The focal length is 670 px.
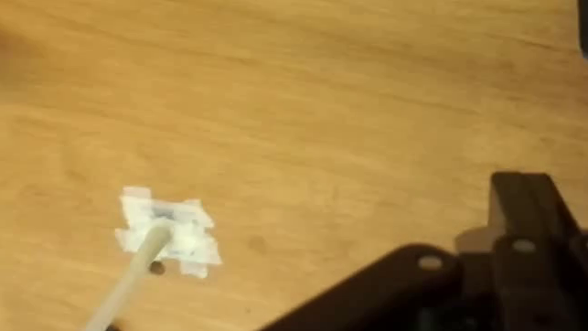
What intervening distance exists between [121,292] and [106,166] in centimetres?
5.6

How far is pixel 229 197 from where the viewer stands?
298 millimetres

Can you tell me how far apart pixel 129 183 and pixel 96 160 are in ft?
0.055

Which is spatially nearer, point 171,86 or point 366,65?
point 366,65

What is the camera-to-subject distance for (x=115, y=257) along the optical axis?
337mm

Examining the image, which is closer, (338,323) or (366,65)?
(338,323)

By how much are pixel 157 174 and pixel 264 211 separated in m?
0.049

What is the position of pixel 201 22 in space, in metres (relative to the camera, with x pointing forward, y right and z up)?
(0.259, -0.034, 0.054)

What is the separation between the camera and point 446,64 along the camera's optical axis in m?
0.236

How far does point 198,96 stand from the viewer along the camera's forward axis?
27.6cm

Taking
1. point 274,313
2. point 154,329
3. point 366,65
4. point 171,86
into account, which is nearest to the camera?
point 366,65

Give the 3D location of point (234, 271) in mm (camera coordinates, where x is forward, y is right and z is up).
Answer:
(319, -26, -49)

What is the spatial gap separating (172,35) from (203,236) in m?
0.096

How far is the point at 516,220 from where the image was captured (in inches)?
5.32

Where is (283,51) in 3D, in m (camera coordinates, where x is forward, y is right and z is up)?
(0.254, -0.004, 0.043)

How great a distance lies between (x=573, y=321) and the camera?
9.3 centimetres

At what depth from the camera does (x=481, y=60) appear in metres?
0.231

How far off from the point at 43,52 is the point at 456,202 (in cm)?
17.7

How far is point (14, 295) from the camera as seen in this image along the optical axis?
0.373 meters

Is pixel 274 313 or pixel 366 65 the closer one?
pixel 366 65

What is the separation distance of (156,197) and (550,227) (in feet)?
0.688

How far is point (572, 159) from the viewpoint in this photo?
239 mm

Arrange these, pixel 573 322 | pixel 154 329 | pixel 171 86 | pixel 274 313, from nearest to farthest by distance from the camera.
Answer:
pixel 573 322 < pixel 171 86 < pixel 274 313 < pixel 154 329
